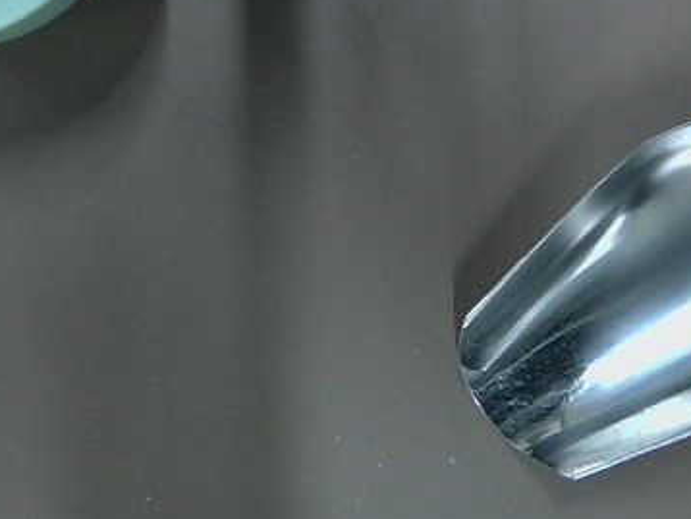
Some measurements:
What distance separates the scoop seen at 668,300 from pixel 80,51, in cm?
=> 23.8 cm
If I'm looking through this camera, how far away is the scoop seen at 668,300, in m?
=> 0.314 m
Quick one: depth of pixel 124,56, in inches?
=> 13.5 in
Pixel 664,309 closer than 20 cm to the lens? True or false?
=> false
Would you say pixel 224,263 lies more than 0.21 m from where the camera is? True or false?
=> true
